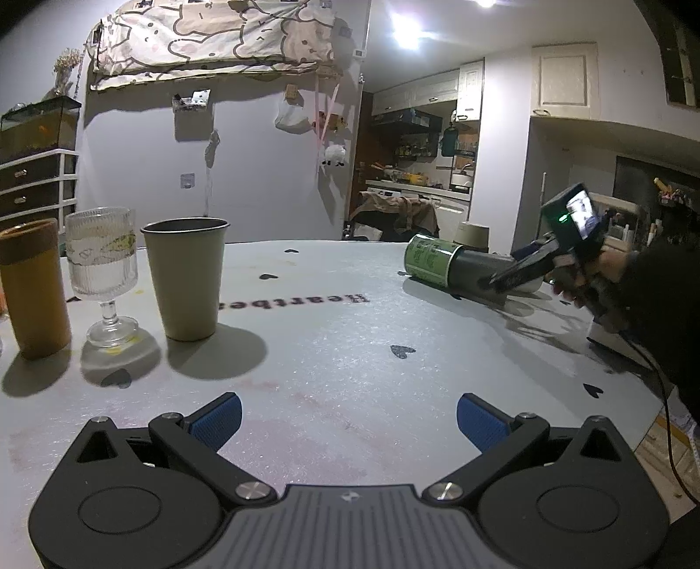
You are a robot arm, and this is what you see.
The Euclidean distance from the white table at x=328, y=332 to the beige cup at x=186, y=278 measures 5.7 in.
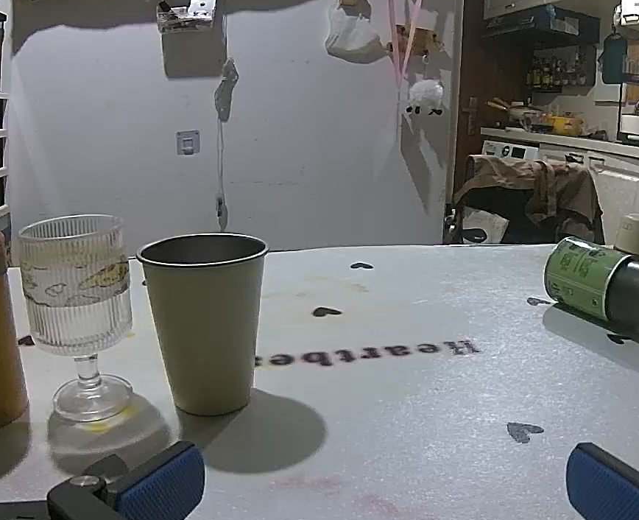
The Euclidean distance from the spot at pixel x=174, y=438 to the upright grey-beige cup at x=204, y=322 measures 2.8 in.
